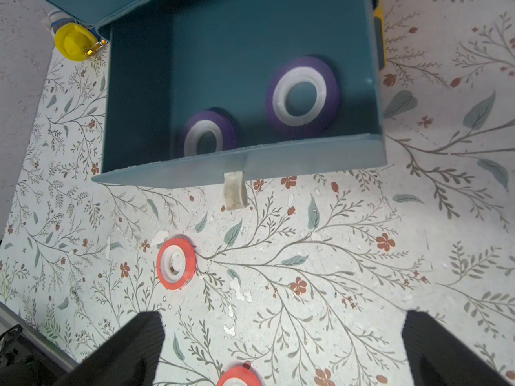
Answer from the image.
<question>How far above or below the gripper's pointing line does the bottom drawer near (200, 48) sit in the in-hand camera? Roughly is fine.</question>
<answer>3 inches up</answer>
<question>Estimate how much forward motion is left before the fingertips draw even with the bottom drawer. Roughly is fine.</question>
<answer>approximately 8 inches</answer>
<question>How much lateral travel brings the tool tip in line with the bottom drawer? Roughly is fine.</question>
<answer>3 inches left</answer>
